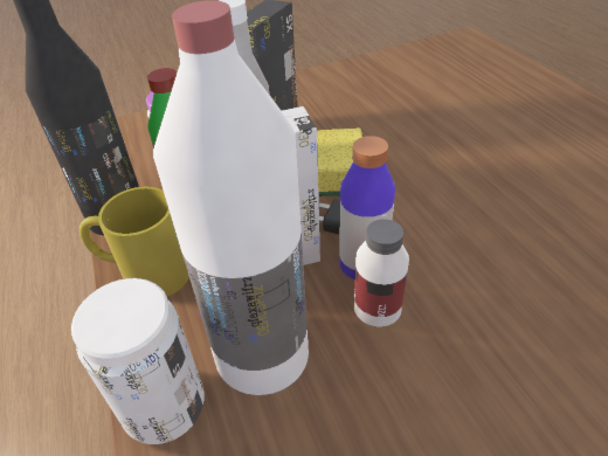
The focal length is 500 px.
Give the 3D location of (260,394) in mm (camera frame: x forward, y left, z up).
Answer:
(431, 38, -145)

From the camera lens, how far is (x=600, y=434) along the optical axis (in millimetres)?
403

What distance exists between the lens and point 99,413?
117.9cm

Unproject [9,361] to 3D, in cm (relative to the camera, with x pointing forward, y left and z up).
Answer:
(129.0, 80.3, -36.6)

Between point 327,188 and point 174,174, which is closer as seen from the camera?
point 174,174

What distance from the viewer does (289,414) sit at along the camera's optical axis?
0.42 m

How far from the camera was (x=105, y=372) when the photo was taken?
323 millimetres

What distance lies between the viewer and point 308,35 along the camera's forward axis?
274.5 centimetres

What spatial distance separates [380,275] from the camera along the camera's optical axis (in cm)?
43.1

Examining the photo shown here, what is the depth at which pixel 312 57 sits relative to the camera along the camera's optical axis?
254.1cm

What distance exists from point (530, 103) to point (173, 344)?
64.1 cm

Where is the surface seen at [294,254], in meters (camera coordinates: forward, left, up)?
(0.343, 0.007, -0.018)

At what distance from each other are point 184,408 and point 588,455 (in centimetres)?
30.6

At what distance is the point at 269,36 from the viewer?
23.50 inches

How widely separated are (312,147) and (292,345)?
0.17 m

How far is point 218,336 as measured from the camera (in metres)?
0.38

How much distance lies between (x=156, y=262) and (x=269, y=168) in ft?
0.80

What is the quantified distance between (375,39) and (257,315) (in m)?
2.56

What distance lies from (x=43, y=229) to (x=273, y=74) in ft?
4.53
